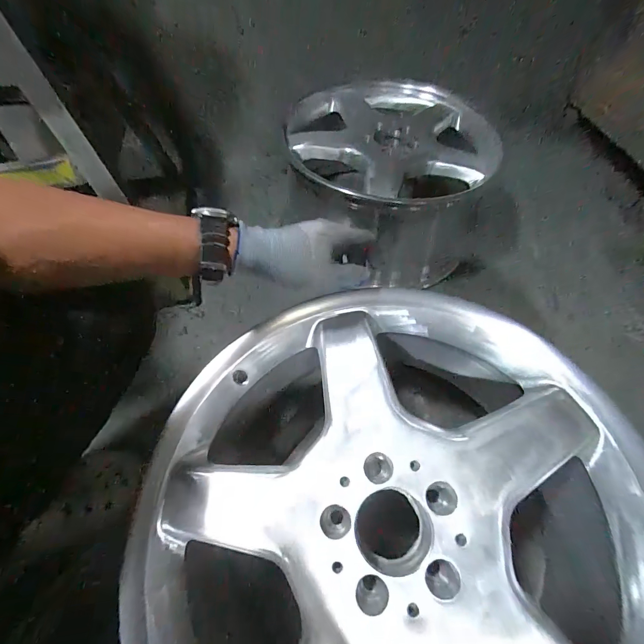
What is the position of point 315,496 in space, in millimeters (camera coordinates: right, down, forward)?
(-7, 179, 358)

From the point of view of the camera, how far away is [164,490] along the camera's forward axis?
1.194 feet

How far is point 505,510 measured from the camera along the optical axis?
13.09 inches

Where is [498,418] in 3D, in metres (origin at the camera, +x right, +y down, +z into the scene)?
(0.187, 0.102, 0.372)

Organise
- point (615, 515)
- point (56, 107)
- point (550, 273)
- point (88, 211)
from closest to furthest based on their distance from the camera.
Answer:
point (88, 211) < point (615, 515) < point (56, 107) < point (550, 273)

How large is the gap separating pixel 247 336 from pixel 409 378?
0.353 meters

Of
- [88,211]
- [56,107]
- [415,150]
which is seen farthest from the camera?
[415,150]

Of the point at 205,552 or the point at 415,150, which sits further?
the point at 415,150

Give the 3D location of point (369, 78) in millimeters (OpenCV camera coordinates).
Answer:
(115, -591, 849)

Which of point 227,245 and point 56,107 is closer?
point 227,245

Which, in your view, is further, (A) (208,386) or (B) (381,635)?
(A) (208,386)

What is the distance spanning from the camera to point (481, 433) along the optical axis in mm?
363

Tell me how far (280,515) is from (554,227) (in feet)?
2.845

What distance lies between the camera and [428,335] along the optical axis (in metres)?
0.437

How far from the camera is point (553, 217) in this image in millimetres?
823

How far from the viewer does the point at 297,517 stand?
1.149 ft

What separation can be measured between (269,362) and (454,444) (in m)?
0.228

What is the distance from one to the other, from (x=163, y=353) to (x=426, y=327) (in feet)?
1.820

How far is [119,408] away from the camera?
1.906ft

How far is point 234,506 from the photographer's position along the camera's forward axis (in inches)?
13.91

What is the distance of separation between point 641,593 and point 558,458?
0.123m

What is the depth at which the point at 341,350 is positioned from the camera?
41.8cm

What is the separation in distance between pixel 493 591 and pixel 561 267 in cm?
78.2
